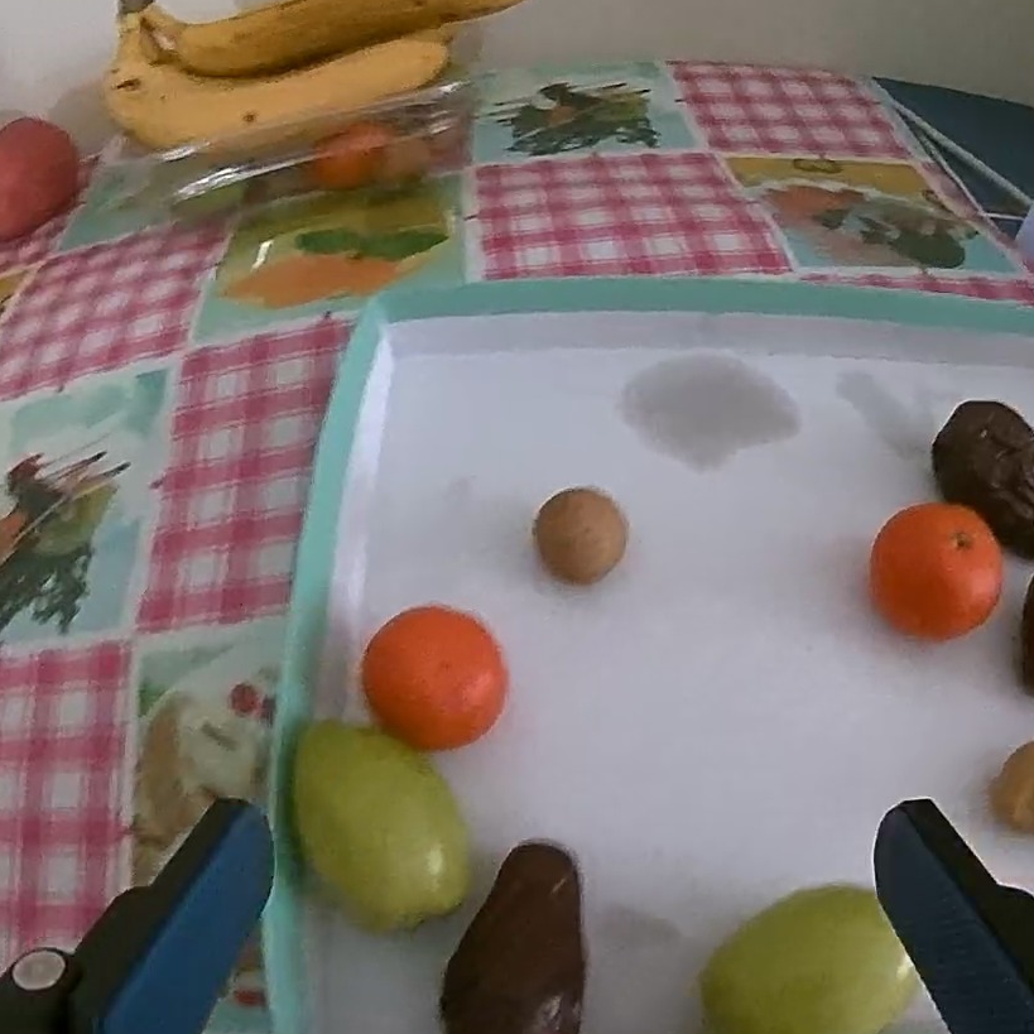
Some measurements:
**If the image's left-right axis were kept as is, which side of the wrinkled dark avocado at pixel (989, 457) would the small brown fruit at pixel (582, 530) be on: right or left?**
left

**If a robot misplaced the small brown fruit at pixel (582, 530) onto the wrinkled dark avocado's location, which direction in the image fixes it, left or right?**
left

